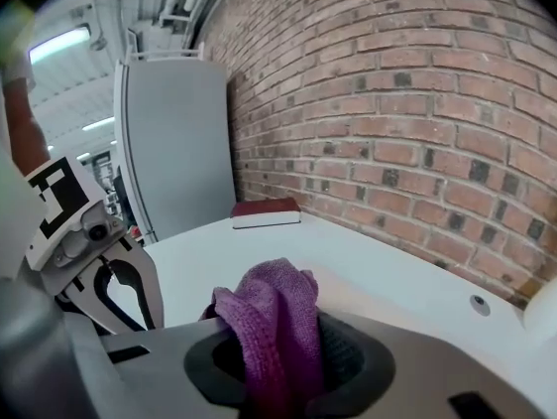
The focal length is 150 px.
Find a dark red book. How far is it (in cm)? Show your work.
Location: (263, 212)
Edge pixels: (231, 216), (299, 209)
Apparent size = sqrt((299 - 231)^2 + (216 - 209)^2) = 68 px
True size: about 21.7 cm
Depth = focal length * true size / apparent size = 150 * 21.7 / 68 = 47.9 cm
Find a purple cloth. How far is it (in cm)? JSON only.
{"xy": [270, 311], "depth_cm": 8.1}
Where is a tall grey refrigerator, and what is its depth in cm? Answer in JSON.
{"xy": [187, 197], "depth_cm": 69.2}
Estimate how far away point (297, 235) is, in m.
0.422
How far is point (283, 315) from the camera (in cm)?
8.6
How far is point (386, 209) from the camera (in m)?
0.353
